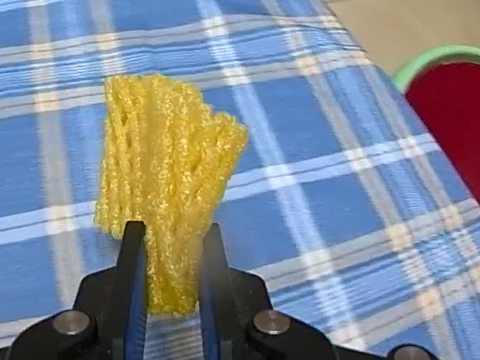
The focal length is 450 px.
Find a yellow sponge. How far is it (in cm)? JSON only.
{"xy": [168, 159], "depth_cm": 14.2}
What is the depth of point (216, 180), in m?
0.138
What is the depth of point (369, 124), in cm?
23.9
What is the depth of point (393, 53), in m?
1.147
